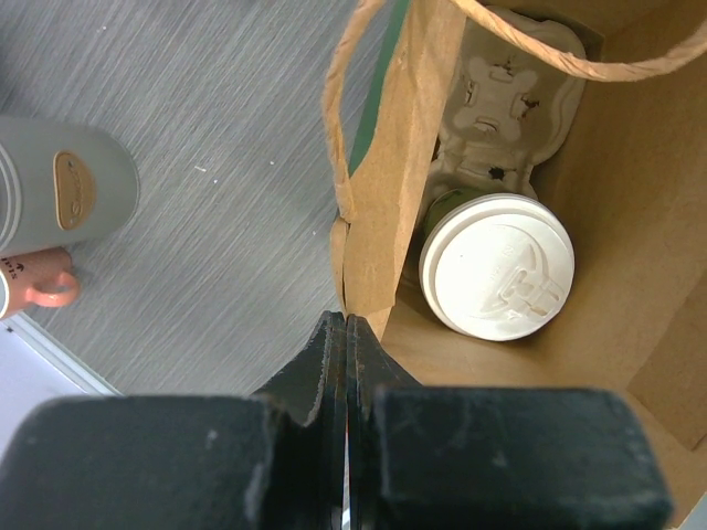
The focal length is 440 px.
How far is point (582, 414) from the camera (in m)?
0.033
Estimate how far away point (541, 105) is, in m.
0.302
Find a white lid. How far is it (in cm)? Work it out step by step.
Location: (497, 260)
Opposite edges: (424, 248), (570, 284)
Apparent span = sqrt((570 - 424)^2 + (284 - 248)^2) = 150 px
Actual span: about 8.7 cm
Depth = focal length * actual span / apparent span = 440 * 8.7 / 150 = 25.5 cm
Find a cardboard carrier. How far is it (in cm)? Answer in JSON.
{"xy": [624, 184], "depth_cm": 22.3}
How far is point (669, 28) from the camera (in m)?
0.200
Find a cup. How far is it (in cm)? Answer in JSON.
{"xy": [38, 278], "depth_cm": 37.3}
